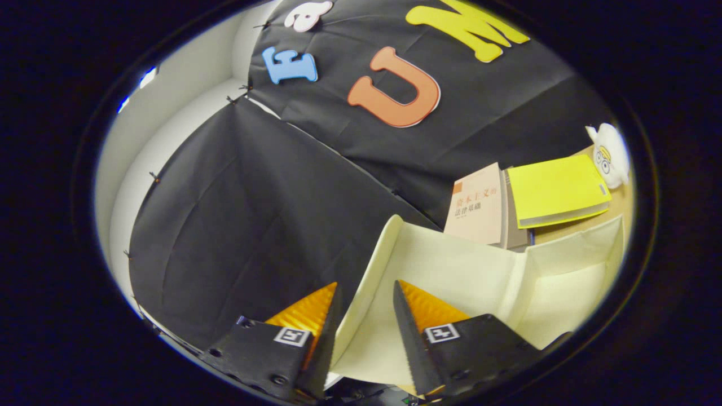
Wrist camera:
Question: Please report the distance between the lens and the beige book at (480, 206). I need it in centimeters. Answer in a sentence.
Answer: Along the camera's viewing axis, the beige book at (480, 206) is 38.8 cm out.

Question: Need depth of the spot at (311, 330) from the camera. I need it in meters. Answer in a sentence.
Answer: The spot at (311, 330) has a depth from the camera of 0.070 m.

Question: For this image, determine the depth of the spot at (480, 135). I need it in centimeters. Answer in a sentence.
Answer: The spot at (480, 135) appears at a camera distance of 45.3 cm.

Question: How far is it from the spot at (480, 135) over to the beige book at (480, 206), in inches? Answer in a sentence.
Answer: distance from the spot at (480, 135) to the beige book at (480, 206) is roughly 11.2 in

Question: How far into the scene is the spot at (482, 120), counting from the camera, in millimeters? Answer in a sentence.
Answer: The range from the camera to the spot at (482, 120) is 407 mm.

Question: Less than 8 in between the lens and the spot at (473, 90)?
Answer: No

